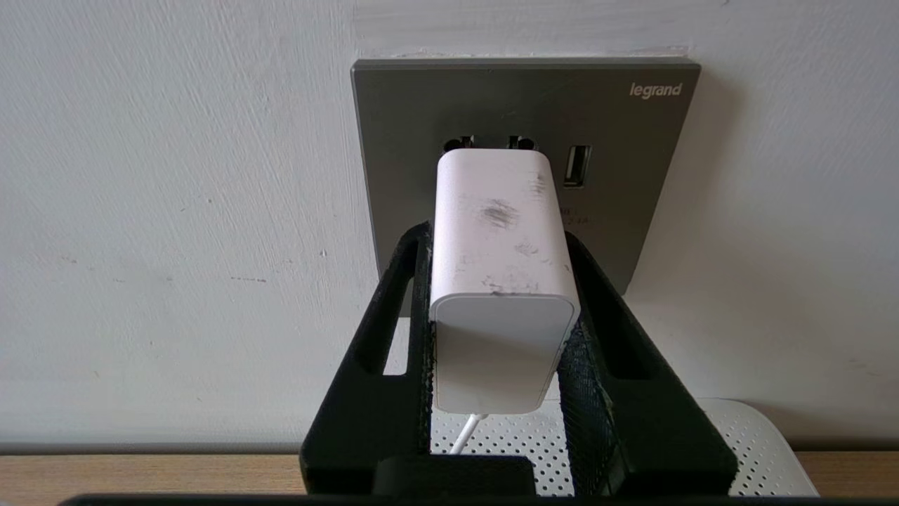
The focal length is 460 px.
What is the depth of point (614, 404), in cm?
7.6
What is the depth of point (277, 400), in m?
0.236
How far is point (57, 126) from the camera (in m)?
0.144
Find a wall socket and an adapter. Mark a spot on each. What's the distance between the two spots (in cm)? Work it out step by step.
Wall socket: pixel (631, 176), depth ≈ 13.9 cm
Adapter: pixel (496, 239), depth ≈ 10.1 cm
Difference across the image ≈ 5.0 cm
Depth difference = 13.9 - 10.1 = 3.8 cm
Distance = √(difference across the image² + depth difference²) = √(5.0² + 3.8²) = 6.3 cm
